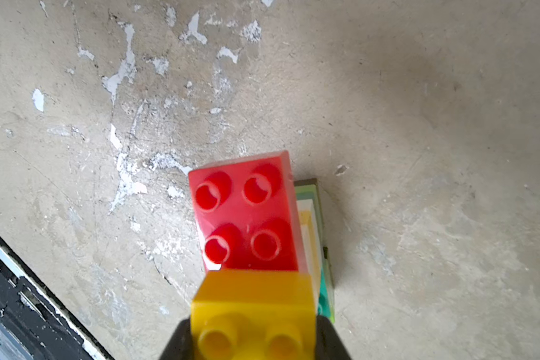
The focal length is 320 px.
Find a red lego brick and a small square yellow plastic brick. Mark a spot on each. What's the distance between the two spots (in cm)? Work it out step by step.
Red lego brick: at (244, 195), depth ≈ 10.0 cm
Small square yellow plastic brick: at (253, 308), depth ≈ 8.1 cm
Offset in the image plane ≈ 2.4 cm
Depth offset = 10.0 - 8.1 = 1.9 cm
Total distance = √(offset in the image plane² + depth offset²) = √(2.4² + 1.9²) = 3.1 cm
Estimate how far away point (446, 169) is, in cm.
21.1
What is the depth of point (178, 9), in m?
0.239
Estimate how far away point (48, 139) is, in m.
0.277
